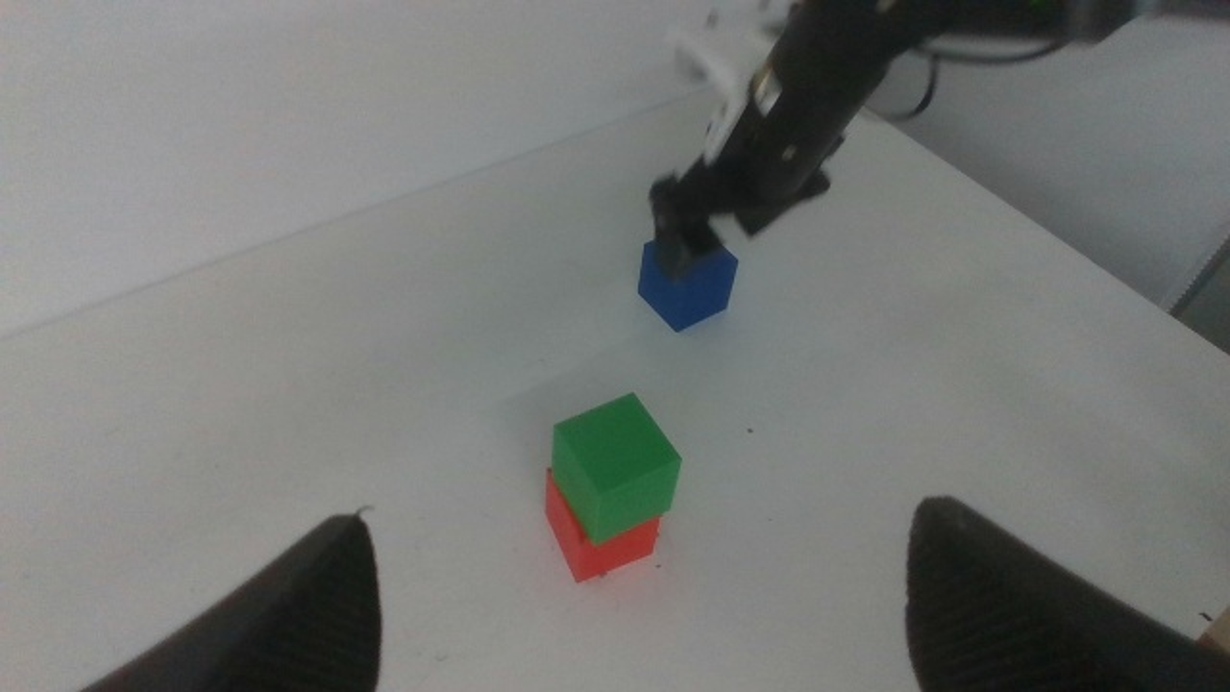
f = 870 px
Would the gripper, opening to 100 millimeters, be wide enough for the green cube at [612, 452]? Yes.
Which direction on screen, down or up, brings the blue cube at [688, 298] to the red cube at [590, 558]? Down.
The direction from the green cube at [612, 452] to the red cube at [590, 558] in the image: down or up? Down.
